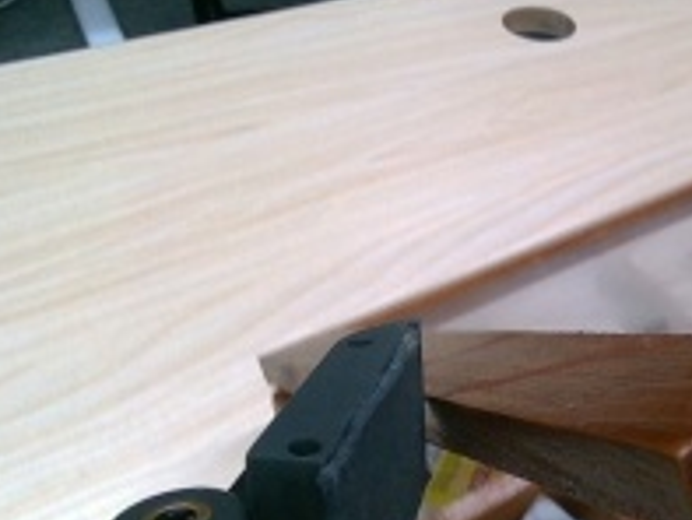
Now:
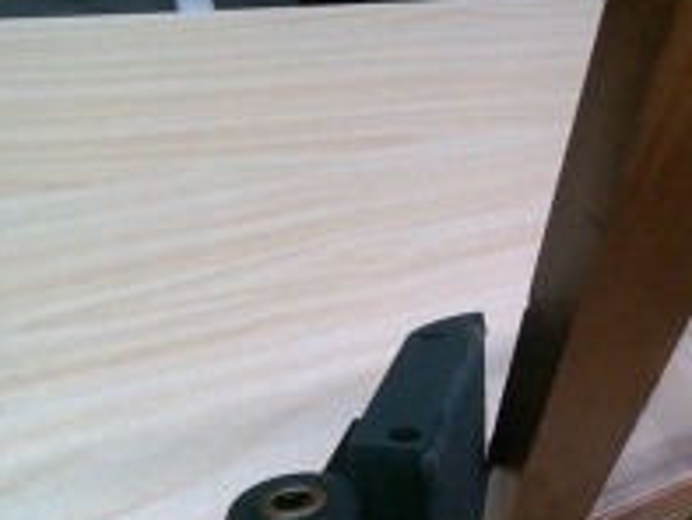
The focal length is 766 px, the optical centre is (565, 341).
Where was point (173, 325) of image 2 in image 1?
[86, 278]
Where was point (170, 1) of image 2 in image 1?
[79, 38]
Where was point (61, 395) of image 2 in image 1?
[12, 332]
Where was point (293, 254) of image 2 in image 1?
[170, 220]
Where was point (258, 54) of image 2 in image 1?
[131, 77]
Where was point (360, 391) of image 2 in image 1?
[225, 303]
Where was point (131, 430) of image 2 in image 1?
[64, 347]
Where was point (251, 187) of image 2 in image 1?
[134, 178]
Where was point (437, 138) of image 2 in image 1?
[279, 121]
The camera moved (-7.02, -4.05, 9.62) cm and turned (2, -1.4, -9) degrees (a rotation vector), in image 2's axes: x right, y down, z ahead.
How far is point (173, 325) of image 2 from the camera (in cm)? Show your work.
In image 1: (86, 278)
Lens distortion: small
Corrected for the turn = (86, 278) rotated by (-2, 1.4, 9) degrees = (127, 234)
Disparity in y = 234 - 325 = -91 px
Pixels from centre = 234 - 341 = -107 px
Depth = (focal length * move down - pixels from centre * move ahead) / disparity = (766 * (-4.05) - (-107) * 9.62) / (-91) = (-3102.3 - (-1029.34)) / (-91) = -2072.96 / (-91) = 22.8 cm
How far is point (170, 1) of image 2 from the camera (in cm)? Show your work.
In image 1: (79, 38)
Lens distortion: small
Corrected for the turn = (79, 38) rotated by (-2, 1.4, 9) degrees = (161, 4)
Disparity in x = 161 - 170 = -9 px, too small to triangulate
Depth by eye ≈ 150.1 cm
